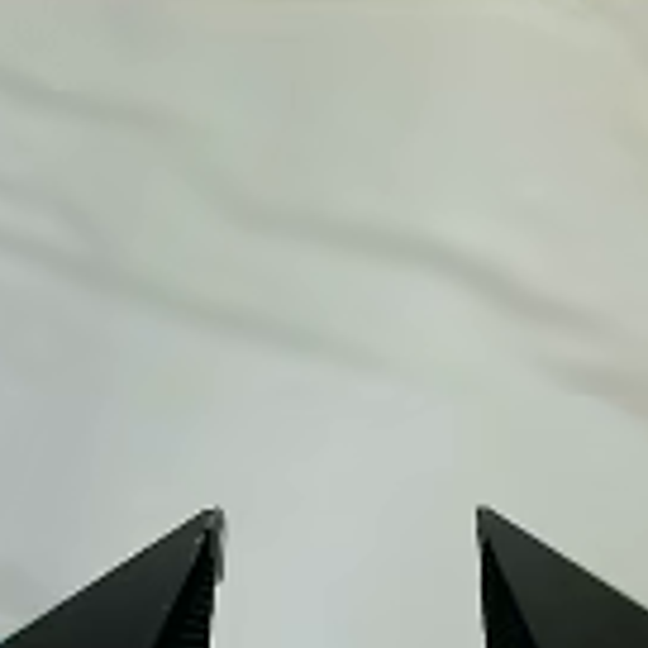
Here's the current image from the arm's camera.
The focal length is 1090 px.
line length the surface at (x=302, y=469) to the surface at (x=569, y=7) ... 17 cm
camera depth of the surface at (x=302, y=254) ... 35 cm
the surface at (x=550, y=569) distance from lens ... 14 cm
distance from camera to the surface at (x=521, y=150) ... 33 cm
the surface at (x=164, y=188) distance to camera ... 37 cm
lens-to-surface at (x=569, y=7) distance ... 32 cm
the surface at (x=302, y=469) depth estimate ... 37 cm
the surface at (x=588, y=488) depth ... 33 cm
